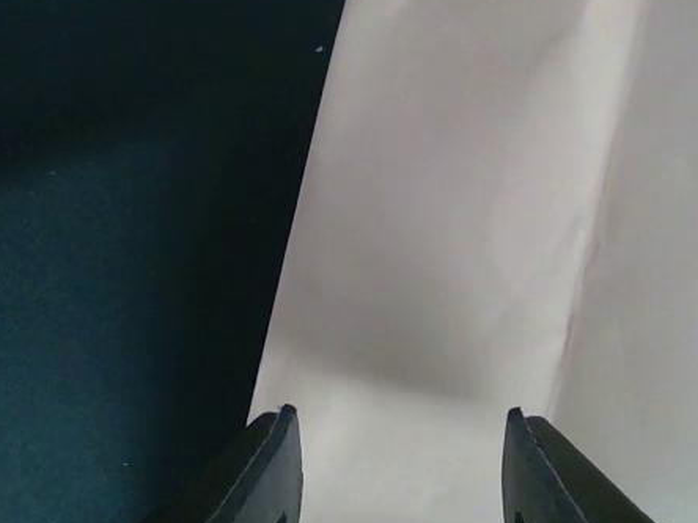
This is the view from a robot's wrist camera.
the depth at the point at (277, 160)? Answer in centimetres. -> 19.3 centimetres
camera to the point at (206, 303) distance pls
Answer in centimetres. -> 19.4 centimetres
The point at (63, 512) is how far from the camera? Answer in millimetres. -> 190 millimetres
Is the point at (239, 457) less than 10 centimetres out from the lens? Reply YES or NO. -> YES
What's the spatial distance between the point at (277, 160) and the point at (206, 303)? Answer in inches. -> 1.9 inches
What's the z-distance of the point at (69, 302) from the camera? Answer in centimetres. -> 18.0 centimetres
